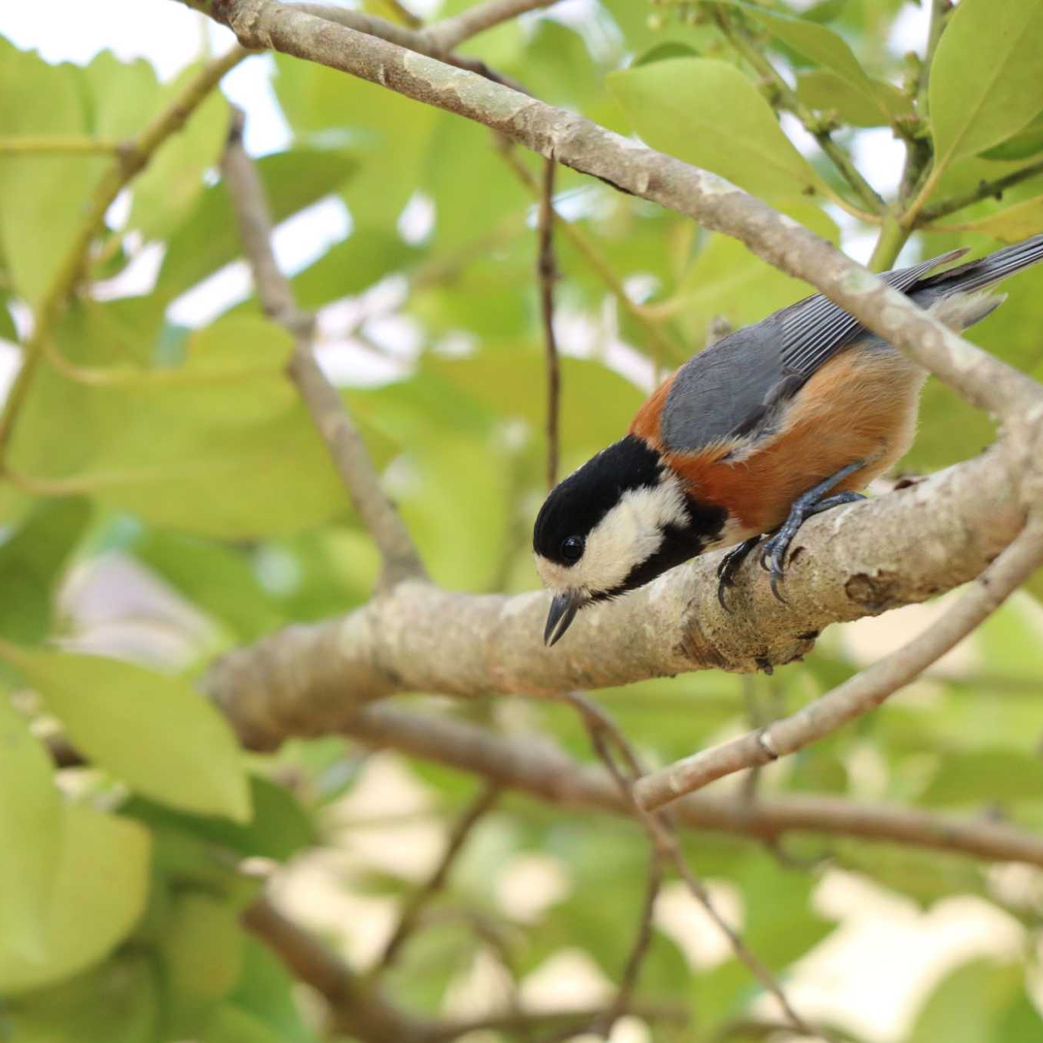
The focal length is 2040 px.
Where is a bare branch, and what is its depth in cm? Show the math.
Position in the image: (310, 368)
Edges: (235, 110), (404, 579)
Span in the image = √((404 - 235)² + (579 - 110)²) = 499 px
Real span ≈ 9.8 cm
Depth = focal length · real span / span in the image = 2040 · 9.8 / 499 = 40.1 cm
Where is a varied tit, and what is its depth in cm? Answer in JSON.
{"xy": [759, 438], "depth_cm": 36.2}
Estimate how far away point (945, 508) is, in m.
0.256
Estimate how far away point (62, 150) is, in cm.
38.7
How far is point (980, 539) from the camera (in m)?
0.252
